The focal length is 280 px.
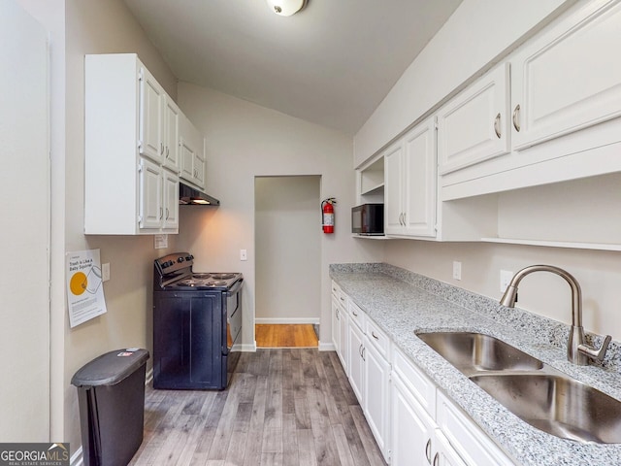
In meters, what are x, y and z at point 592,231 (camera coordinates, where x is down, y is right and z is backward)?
(-0.01, 1.12, -1.13)

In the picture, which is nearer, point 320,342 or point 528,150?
point 528,150

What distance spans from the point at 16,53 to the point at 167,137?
0.89 metres

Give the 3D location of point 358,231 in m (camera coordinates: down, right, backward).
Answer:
(-0.02, 0.51, -3.01)

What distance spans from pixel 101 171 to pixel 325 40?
5.54 feet

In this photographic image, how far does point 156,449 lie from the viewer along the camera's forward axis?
184 cm

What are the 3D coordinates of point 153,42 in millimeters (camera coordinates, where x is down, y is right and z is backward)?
(-1785, -1467, -2658)

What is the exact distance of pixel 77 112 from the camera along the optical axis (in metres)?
1.68

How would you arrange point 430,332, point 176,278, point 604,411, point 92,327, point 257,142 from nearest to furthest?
point 604,411
point 430,332
point 92,327
point 176,278
point 257,142

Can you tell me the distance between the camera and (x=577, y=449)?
2.23 feet

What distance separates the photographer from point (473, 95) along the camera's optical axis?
1.35 m

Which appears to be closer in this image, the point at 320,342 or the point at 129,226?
the point at 129,226

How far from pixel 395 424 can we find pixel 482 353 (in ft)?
1.90

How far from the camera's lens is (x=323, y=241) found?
3.41 meters

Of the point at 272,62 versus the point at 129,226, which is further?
the point at 272,62

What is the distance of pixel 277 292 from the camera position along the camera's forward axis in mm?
4414

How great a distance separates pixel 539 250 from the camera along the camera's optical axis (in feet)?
4.50

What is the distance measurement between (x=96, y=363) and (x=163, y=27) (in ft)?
8.59

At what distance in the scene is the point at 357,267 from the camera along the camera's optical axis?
11.1 ft

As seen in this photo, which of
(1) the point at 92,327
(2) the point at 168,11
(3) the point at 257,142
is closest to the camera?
(1) the point at 92,327

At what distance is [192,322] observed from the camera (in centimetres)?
254

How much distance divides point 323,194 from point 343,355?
1790 mm

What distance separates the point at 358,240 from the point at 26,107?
9.56 ft
